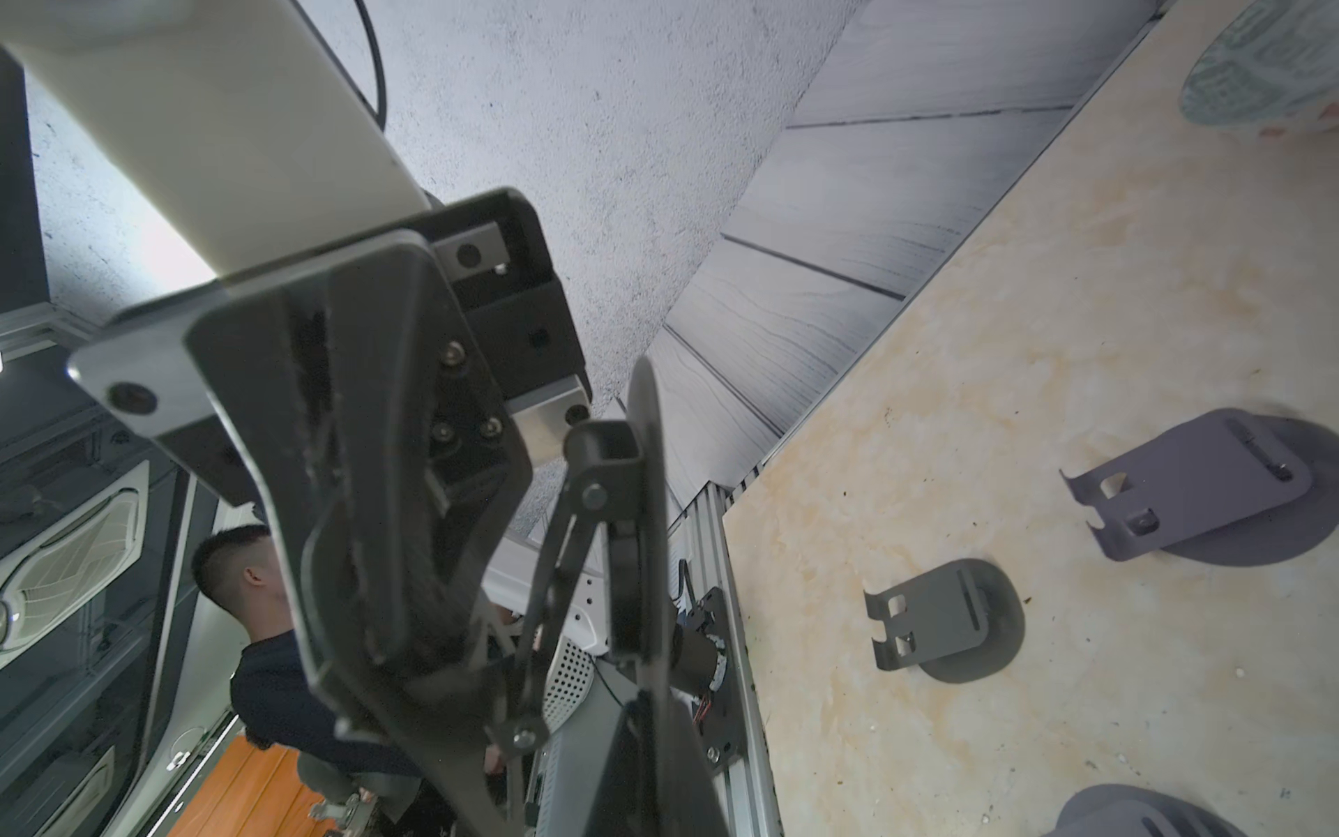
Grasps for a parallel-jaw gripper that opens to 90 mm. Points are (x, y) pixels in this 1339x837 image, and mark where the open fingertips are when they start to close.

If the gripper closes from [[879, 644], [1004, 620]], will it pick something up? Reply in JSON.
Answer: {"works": true}

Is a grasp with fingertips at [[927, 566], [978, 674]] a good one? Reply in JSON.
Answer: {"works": true}

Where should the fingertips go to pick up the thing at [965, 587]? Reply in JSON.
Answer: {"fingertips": [[876, 625], [999, 611]]}

